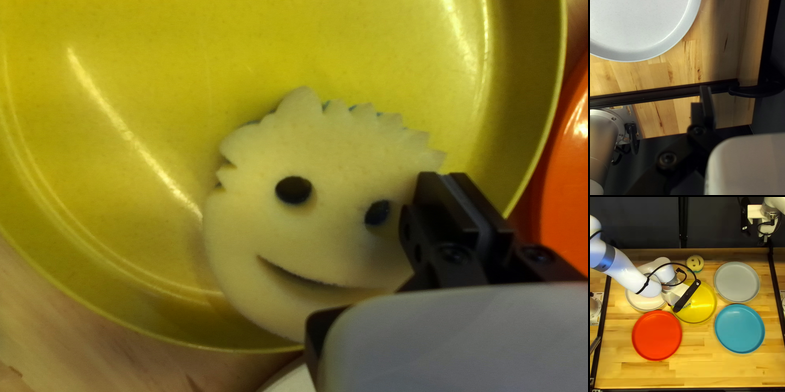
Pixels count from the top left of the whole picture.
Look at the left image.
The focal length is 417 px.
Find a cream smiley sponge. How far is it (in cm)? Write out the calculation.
Location: (322, 159)
Endpoints: (280, 335), (346, 104)
Apparent span = √((346 - 280)² + (335 - 104)²) = 240 px
Actual span ≈ 9.8 cm
Distance = focal length × actual span / apparent span = 417 × 9.8 / 240 = 17.0 cm
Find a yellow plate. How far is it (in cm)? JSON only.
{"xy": [135, 57], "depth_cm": 18.2}
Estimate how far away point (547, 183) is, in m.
0.185
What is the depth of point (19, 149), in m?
0.186
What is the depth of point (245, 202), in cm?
16.6
